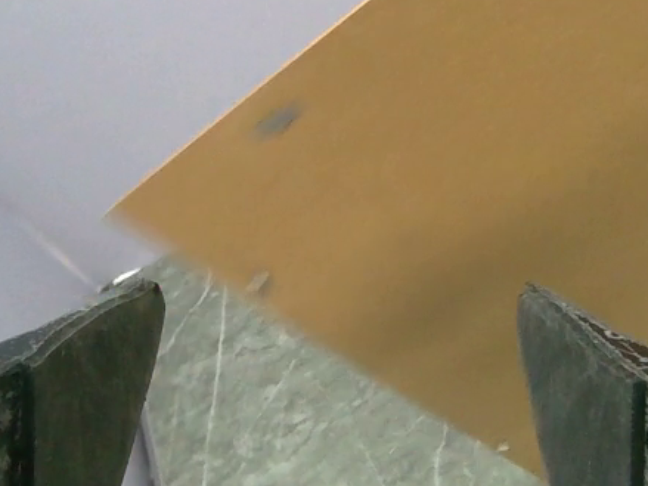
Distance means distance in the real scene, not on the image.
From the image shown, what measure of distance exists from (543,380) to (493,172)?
0.126 meters

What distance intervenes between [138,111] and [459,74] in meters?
0.497

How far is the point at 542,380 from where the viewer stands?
5.00 inches

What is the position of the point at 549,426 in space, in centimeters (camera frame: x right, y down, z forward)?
(4.4, 3.6, 12.3)

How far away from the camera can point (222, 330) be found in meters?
0.698

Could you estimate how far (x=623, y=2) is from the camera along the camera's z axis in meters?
0.198

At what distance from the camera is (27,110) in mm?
606

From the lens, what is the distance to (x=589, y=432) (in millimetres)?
101

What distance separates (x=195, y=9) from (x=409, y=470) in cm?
45.6

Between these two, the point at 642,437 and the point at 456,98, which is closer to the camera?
the point at 642,437

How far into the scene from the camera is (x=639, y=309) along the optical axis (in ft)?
0.990

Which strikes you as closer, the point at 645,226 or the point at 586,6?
the point at 586,6

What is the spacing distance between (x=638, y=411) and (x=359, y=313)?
19.8cm

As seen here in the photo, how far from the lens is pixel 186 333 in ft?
2.335

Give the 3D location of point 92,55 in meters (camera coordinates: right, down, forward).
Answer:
(-0.211, -0.172, 0.588)

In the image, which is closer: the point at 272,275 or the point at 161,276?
the point at 272,275

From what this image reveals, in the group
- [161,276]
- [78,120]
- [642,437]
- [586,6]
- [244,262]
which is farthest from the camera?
[161,276]

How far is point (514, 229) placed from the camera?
0.850 feet

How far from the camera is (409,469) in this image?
554 millimetres

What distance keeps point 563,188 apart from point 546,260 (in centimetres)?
3.9

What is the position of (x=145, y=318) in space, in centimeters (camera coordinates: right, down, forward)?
(-4.0, 1.7, 14.5)

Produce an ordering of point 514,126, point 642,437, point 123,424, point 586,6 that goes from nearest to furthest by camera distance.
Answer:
point 642,437
point 123,424
point 586,6
point 514,126

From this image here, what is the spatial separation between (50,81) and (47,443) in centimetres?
56.5
